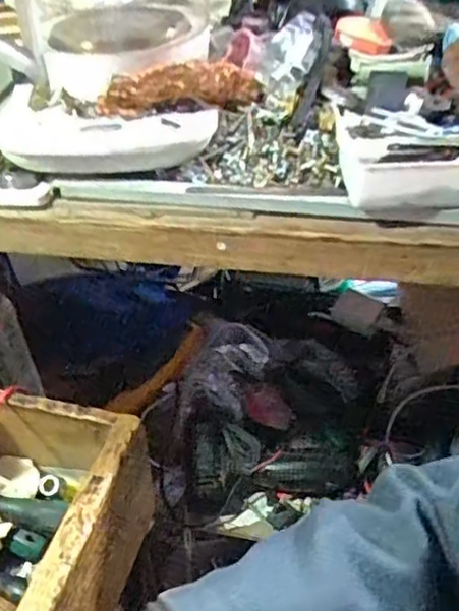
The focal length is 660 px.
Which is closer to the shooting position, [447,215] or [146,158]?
[447,215]

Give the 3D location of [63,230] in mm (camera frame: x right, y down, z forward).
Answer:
(-126, -52, 513)

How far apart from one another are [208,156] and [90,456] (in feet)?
0.78

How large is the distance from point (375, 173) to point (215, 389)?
0.40 m

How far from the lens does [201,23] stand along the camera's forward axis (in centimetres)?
60.3

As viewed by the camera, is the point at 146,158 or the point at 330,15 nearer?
the point at 146,158

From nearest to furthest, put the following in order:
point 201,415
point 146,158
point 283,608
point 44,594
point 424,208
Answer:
1. point 283,608
2. point 44,594
3. point 424,208
4. point 146,158
5. point 201,415

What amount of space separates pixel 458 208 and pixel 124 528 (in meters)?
0.49

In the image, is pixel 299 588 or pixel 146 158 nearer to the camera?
pixel 299 588

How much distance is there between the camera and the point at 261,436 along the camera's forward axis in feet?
2.52

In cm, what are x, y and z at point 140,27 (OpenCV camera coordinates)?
(-7.4, -20.9, 58.9)

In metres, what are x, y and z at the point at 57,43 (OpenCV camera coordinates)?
(-0.138, -0.196, 0.573)

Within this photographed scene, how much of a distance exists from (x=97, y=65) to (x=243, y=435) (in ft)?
1.34

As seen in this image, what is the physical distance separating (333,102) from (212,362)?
1.141ft

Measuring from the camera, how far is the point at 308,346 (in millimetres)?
820

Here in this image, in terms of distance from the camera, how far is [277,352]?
2.656 ft

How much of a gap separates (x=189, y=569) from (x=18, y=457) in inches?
12.02

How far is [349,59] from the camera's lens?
1.854ft

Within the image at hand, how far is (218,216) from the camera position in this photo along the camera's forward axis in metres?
0.49

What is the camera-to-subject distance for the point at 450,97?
509 millimetres

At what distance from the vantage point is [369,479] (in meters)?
0.73

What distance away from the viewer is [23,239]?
520 mm

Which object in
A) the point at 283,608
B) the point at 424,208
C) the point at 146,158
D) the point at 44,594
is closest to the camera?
the point at 283,608
